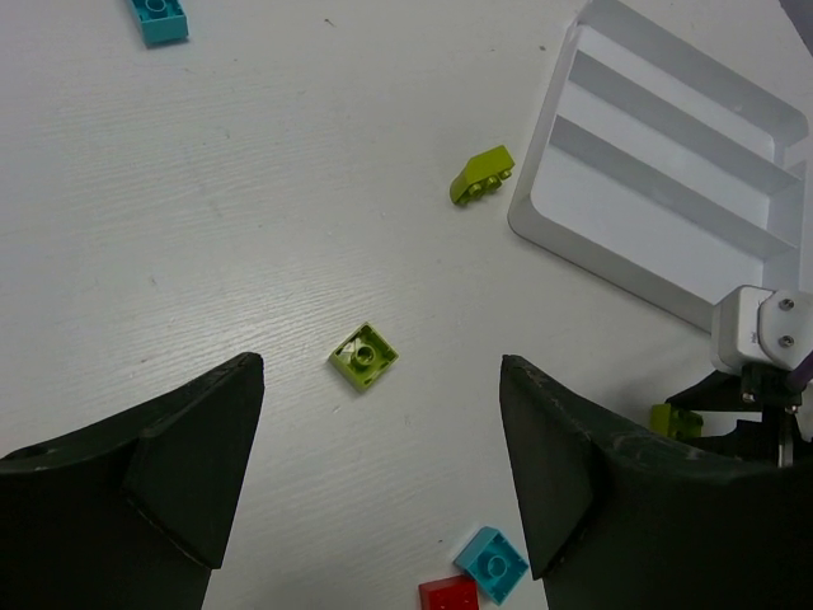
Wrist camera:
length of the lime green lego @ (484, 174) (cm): 5
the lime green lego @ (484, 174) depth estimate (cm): 38
